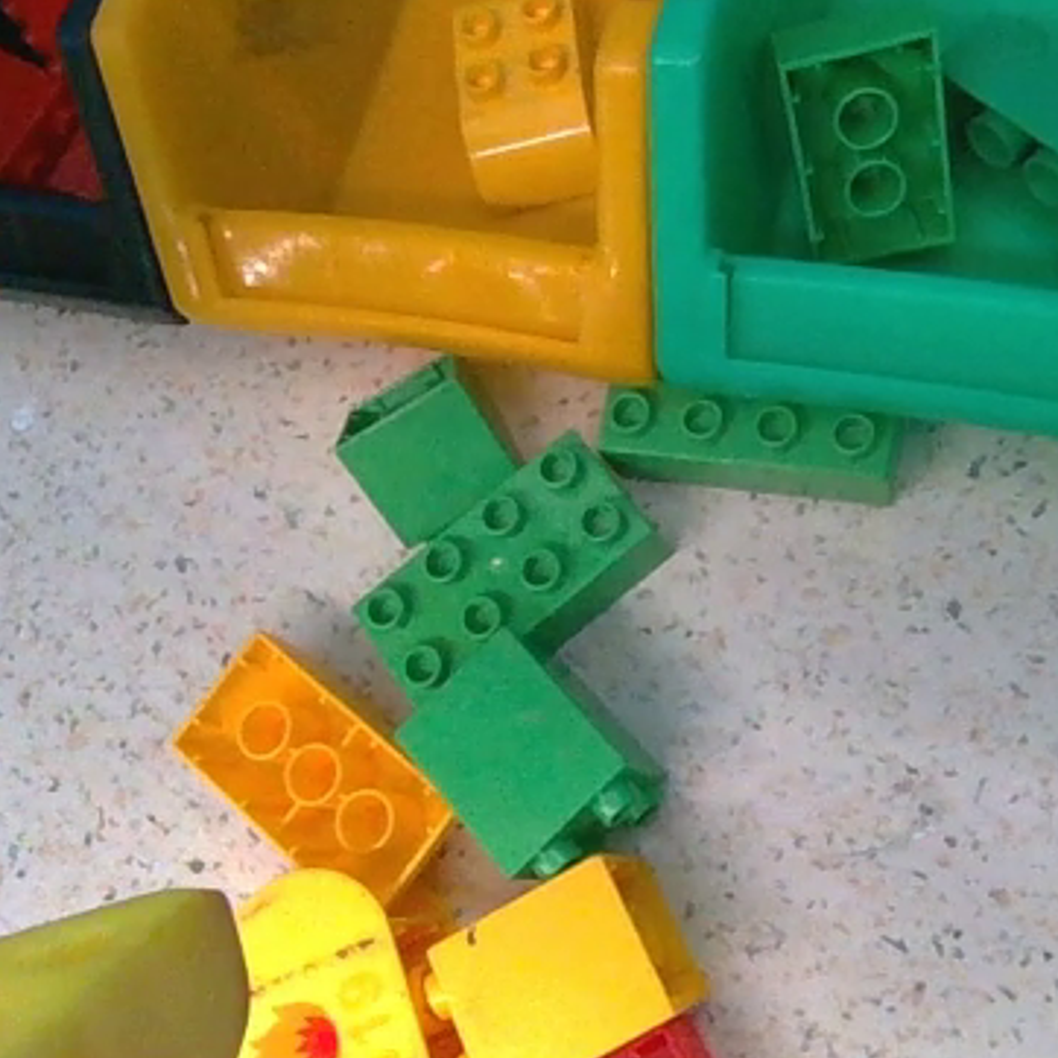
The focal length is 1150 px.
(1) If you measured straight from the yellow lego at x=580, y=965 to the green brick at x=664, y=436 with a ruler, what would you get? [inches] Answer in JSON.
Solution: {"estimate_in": 4}
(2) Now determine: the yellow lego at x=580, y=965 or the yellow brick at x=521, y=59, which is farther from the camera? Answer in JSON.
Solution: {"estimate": "yellow brick"}
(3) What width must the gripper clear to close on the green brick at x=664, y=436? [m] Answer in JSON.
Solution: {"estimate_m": 0.02}
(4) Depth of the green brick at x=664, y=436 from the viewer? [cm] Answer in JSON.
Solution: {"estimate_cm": 25}
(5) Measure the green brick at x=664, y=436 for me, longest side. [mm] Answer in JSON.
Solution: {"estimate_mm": 64}
